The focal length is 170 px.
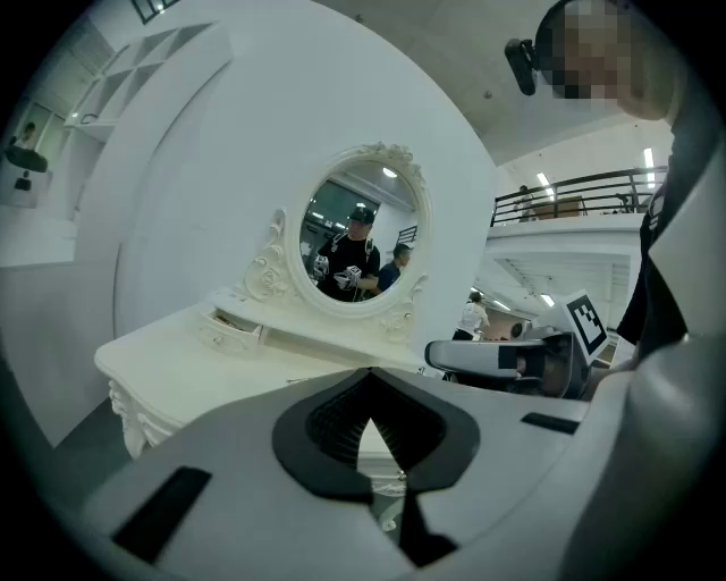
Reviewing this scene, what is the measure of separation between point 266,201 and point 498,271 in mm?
4414

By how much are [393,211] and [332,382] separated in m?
0.69

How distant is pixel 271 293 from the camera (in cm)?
54.0

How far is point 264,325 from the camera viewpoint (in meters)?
0.44

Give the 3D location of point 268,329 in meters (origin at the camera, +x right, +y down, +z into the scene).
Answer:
(-0.286, 0.124, 0.462)

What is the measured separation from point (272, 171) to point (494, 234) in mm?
3494

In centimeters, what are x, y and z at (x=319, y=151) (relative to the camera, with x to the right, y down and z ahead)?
(-16.4, -49.2, 51.2)

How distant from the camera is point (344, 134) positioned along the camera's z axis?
0.52m

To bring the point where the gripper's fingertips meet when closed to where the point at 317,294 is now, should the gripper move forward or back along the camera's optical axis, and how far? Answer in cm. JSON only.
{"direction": "forward", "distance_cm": 47.1}

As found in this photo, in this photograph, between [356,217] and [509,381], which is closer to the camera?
[509,381]

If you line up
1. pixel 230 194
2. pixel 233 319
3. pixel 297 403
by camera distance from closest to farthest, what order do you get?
pixel 297 403, pixel 233 319, pixel 230 194

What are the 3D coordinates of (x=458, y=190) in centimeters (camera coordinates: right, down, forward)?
(45.4, -47.4, 70.3)

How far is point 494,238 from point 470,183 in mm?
2730

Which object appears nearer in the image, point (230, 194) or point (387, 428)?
point (387, 428)

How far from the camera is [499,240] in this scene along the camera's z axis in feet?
8.46

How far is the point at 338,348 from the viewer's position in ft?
1.84

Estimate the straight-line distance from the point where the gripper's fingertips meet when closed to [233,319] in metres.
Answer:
0.48

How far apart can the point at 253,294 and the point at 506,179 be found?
14.473 ft

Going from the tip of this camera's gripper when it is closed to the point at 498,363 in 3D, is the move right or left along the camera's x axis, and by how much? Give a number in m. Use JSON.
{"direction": "right", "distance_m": 0.102}

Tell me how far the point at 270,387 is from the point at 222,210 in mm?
595

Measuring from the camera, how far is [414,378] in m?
0.09

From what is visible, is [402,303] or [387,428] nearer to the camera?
[387,428]

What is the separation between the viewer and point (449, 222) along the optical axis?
2.312 ft

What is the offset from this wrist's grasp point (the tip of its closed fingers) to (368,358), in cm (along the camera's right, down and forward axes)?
(0.4, 19.9, 48.0)

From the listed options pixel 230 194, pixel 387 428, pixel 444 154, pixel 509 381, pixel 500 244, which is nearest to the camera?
pixel 387 428

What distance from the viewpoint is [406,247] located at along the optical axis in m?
0.69

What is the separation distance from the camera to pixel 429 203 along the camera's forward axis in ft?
2.09
